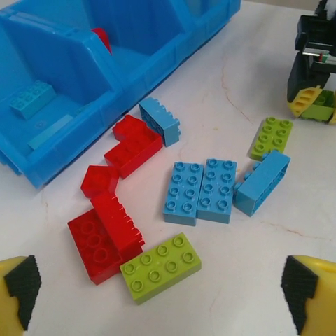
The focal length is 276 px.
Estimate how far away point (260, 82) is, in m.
0.394
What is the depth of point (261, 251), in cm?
24.7
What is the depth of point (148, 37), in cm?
44.7
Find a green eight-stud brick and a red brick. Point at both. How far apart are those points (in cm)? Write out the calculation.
Green eight-stud brick: pixel (161, 266), depth ~ 23.2 cm
Red brick: pixel (105, 235), depth ~ 25.6 cm
Difference across the image ~ 5.5 cm
Depth difference = 25.6 - 23.2 = 2.4 cm
Distance = sqrt(difference across the image**2 + depth difference**2) = sqrt(5.5**2 + 2.4**2) = 6.0 cm
